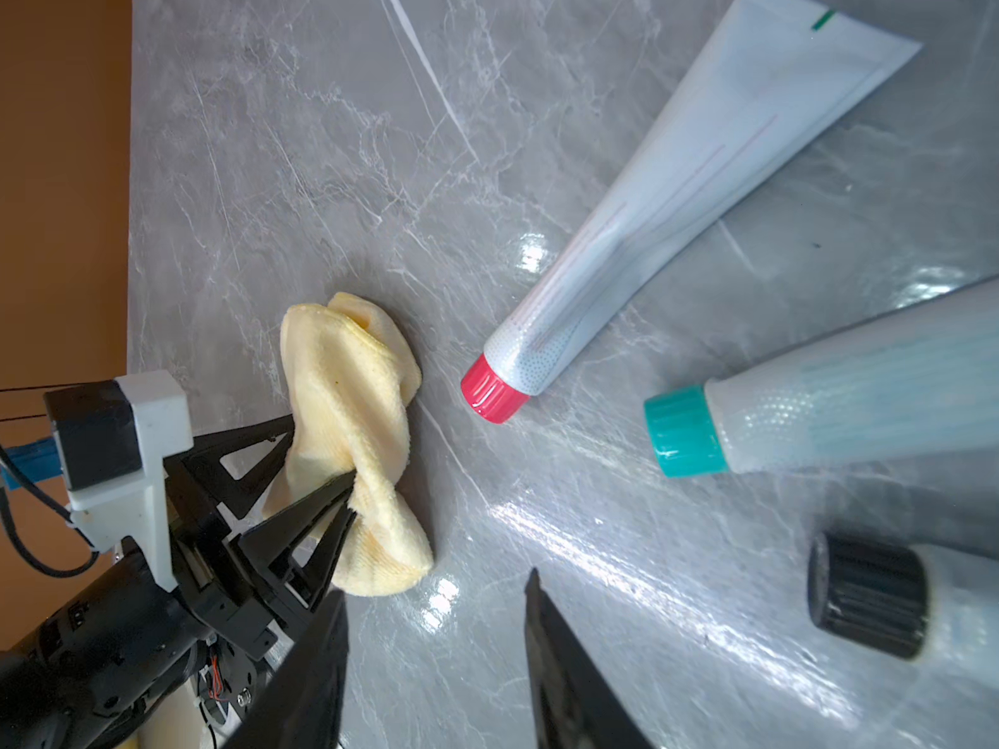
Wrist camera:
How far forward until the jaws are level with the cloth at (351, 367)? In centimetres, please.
14.7 centimetres
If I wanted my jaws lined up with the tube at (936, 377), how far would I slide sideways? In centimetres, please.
12.4 centimetres to the right
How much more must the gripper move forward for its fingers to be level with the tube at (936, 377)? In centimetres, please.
3.3 centimetres
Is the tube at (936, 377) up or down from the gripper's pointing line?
up
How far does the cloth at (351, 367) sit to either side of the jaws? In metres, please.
0.050 metres to the left
